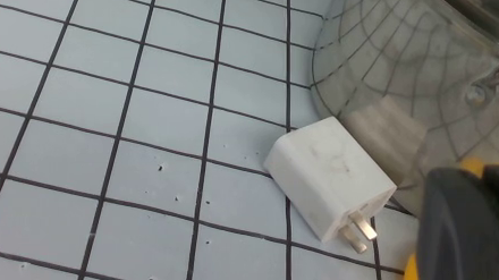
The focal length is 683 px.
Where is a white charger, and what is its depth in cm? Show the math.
Location: (331, 177)
Endpoints: (301, 214), (366, 154)
Size in the image = sqrt((366 - 301)**2 + (214 - 154)**2) = 88 px
Actual size ~ 5.0 cm
Depth = focal length * actual size / size in the image = 683 * 5.0 / 88 = 38.8 cm
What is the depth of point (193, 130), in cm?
40.1
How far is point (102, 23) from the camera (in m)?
0.452
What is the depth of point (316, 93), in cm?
45.1
